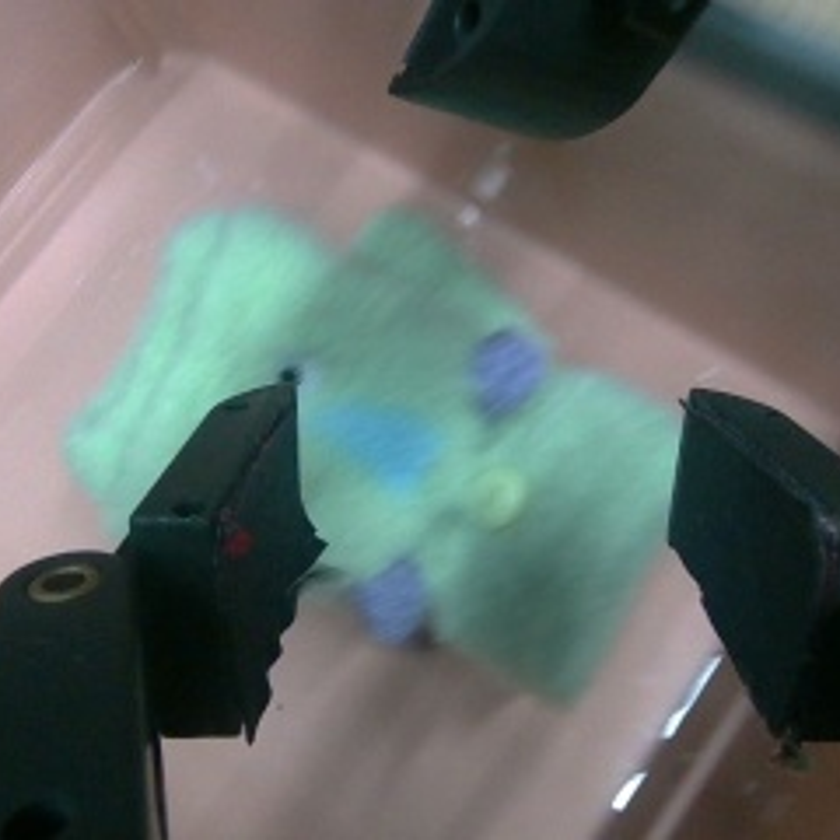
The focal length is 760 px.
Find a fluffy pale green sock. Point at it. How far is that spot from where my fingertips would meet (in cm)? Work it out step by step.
Where the fingertips would meet: at (484, 471), depth ≈ 11.4 cm
Fluffy pale green sock: at (488, 460), depth ≈ 14.0 cm
Ahead = object depth - fingertip depth = 14.0 - 11.4 = 2.6 cm
Right of the fingertips ≈ 0.3 cm
Down from the fingertips ≈ 0.0 cm
Distance = √(ahead² + right² + down²) = √(2.6² + 0.3² + 0.0²) = 2.6 cm
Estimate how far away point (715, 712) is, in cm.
16.0
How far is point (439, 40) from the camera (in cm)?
7.0
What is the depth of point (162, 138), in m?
0.219
